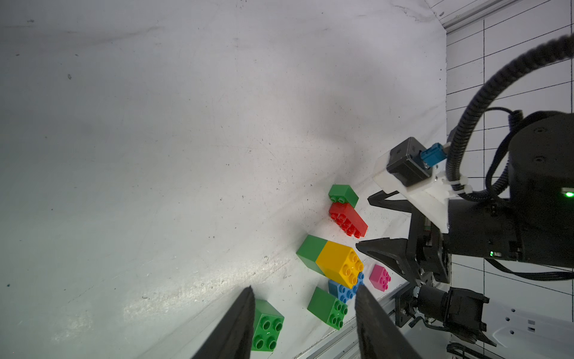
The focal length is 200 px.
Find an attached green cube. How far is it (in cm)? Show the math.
Position in the image: (341, 193)
Endpoints: (329, 190), (358, 198)
Size in pixels = sqrt((358 - 329)^2 + (198 - 190)^2) = 30 px
Physical size ≈ 4.4 cm
Depth = focal length * physical size / size in pixels = 200 * 4.4 / 30 = 29.3 cm
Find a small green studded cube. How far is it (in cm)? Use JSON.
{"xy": [268, 324], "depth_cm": 20.3}
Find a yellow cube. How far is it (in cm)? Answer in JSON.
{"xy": [339, 263], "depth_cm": 22.4}
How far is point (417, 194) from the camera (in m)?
0.196
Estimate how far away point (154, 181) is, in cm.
17.6
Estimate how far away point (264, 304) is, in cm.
23.0
